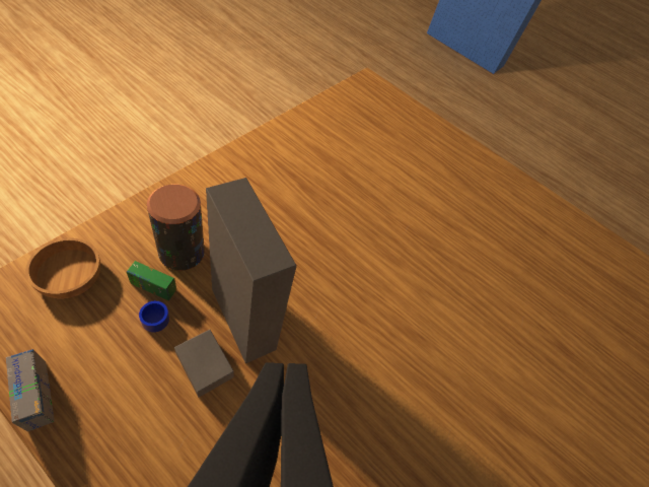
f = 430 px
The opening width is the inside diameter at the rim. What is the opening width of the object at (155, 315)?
1 in.
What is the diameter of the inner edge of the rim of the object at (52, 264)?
3 in.
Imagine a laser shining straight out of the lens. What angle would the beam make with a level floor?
54 degrees.
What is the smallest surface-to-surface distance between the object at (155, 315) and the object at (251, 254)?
3 in.
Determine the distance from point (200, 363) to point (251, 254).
8 in.
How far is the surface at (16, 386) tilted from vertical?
90 degrees.
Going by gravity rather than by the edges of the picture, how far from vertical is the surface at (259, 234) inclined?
90 degrees.
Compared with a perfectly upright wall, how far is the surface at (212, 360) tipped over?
90 degrees.
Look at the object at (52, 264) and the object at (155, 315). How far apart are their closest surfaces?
3 in.
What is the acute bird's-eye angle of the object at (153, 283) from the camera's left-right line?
21 degrees.
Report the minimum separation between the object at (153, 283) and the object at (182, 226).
1 in.
